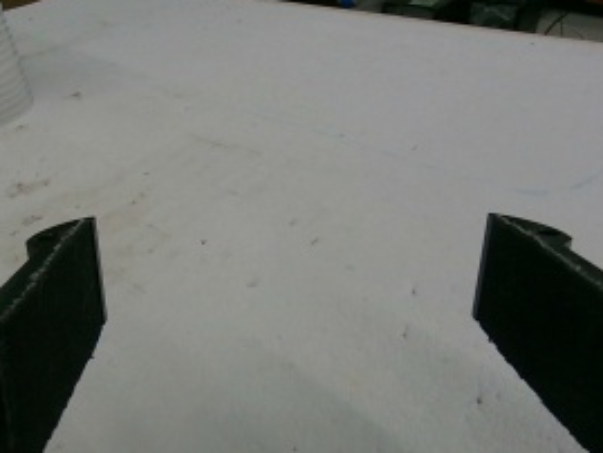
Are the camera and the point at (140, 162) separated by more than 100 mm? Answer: yes
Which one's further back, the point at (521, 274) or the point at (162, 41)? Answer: the point at (162, 41)
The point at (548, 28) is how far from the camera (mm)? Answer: 1630 mm
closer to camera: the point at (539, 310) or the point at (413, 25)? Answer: the point at (539, 310)
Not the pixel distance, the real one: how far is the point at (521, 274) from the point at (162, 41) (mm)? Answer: 376 mm
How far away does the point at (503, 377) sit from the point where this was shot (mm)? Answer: 144 mm
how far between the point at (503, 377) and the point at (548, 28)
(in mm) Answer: 1776 mm
